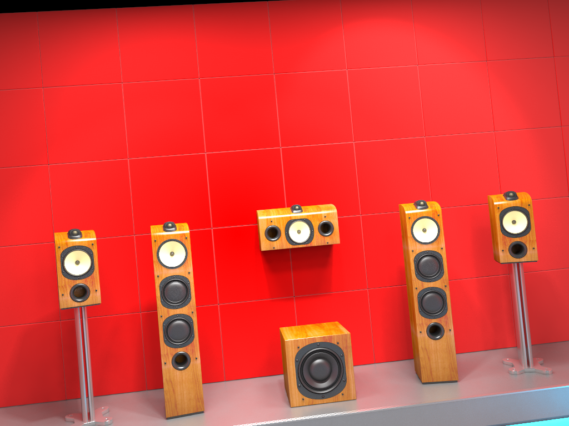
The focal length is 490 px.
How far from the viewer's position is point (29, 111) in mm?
3157

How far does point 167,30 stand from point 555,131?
2771mm

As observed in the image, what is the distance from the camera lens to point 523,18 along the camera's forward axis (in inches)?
137

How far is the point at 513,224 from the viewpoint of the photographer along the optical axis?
2875 mm

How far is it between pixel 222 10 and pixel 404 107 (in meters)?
1.39

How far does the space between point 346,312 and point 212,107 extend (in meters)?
1.63

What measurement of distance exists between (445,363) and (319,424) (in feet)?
2.74

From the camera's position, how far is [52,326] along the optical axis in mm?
3118

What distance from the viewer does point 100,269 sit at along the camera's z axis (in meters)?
3.16

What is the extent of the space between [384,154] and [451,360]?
4.55 feet

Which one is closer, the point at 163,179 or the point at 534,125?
the point at 163,179

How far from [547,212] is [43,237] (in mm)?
3392

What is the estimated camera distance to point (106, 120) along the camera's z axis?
3198 mm

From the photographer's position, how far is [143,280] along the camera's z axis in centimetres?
318

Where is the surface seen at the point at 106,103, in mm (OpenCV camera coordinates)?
(-1154, -713, 3203)

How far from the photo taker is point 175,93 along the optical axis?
3.25m

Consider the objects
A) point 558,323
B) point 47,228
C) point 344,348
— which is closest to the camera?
point 344,348

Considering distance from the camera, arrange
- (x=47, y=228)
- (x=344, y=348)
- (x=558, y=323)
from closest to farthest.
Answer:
(x=344, y=348) → (x=47, y=228) → (x=558, y=323)

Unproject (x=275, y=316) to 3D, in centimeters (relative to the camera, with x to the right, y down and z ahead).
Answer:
(-6, 68, 325)

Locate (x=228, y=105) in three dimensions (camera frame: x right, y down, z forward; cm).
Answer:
(-37, -71, 328)

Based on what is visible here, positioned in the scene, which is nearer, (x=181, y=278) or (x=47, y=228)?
(x=181, y=278)

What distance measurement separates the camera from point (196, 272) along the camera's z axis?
127 inches

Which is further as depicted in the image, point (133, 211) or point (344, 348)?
point (133, 211)
